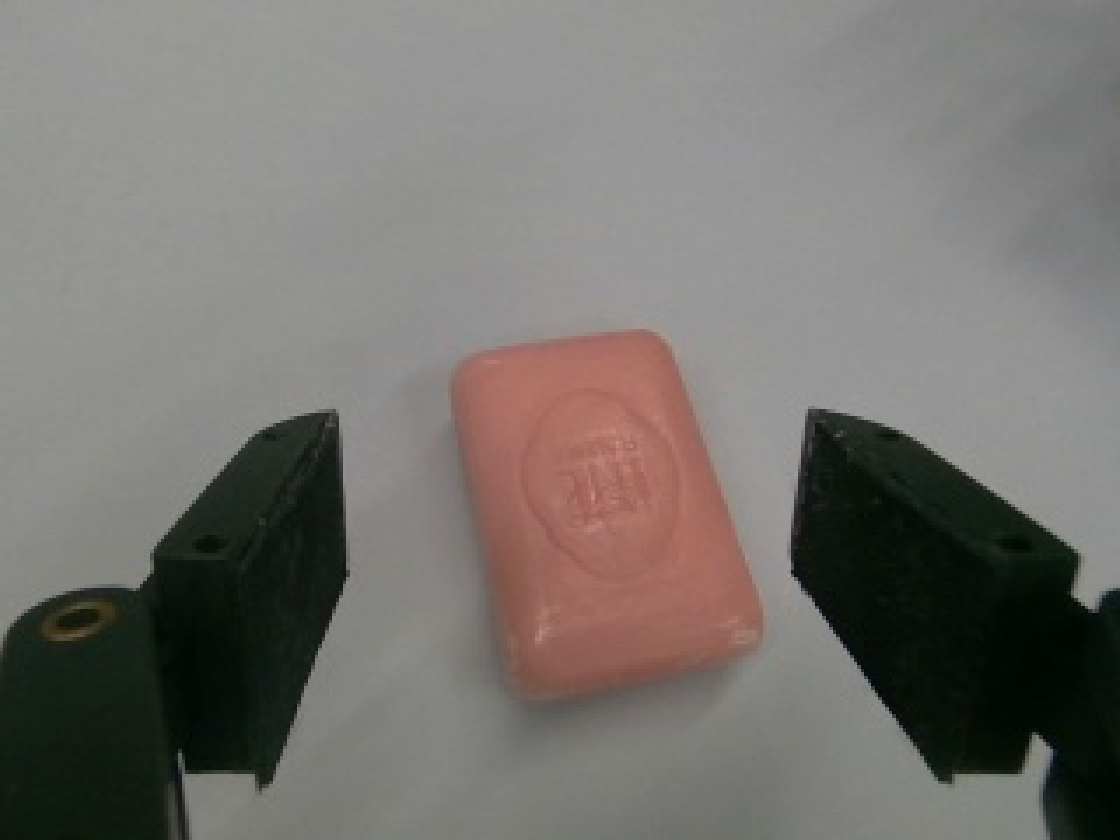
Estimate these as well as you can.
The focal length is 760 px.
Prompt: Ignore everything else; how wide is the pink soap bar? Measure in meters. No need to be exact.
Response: About 0.05 m across.

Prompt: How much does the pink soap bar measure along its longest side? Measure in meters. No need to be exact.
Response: I make the pink soap bar about 0.08 m.

